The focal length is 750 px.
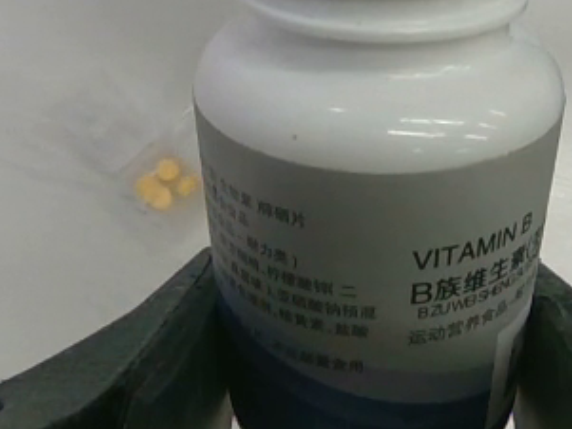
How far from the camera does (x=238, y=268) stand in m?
0.103

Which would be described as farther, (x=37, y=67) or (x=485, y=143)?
(x=37, y=67)

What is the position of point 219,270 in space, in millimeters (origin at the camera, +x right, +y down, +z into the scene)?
(-9, 8, 112)

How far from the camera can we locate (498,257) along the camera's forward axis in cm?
9.4

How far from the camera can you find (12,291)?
34.0 centimetres

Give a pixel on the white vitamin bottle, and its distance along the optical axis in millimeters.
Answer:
(375,173), 83 millimeters

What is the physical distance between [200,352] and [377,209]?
43 millimetres

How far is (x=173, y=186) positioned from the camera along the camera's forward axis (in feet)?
1.143

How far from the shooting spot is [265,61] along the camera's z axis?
88mm

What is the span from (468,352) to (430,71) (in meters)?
0.040

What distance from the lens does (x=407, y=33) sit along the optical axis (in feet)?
0.259

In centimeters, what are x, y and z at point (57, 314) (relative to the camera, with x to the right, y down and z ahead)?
(-9.7, 4.2, 33.9)

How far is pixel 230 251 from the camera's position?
102mm

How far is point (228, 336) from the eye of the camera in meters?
0.116

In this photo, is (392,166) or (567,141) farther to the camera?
(567,141)

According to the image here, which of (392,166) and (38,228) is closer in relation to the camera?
(392,166)
